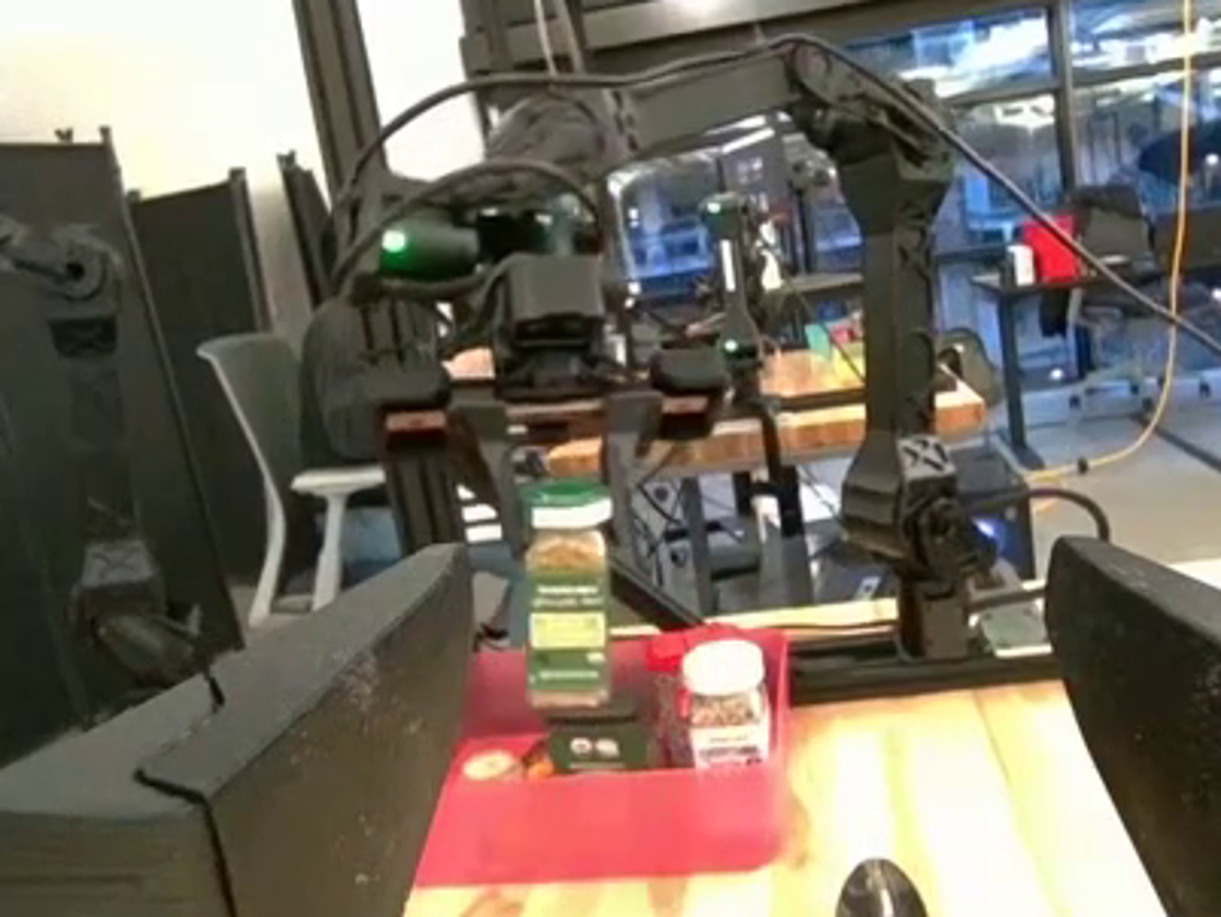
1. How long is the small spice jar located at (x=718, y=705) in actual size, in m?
0.069m
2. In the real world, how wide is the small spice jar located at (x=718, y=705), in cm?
4.4cm
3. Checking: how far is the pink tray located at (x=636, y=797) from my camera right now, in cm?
53.4cm
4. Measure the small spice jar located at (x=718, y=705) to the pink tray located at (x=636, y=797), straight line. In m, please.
0.065m
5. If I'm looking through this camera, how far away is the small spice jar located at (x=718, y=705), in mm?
547mm
